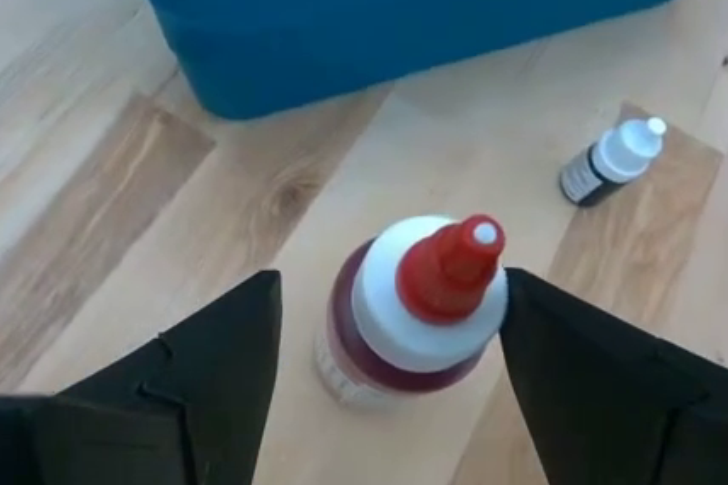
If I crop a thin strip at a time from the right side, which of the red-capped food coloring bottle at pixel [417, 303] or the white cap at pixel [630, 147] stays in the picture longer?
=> the red-capped food coloring bottle
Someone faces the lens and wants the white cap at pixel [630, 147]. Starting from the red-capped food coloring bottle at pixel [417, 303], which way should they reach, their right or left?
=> left
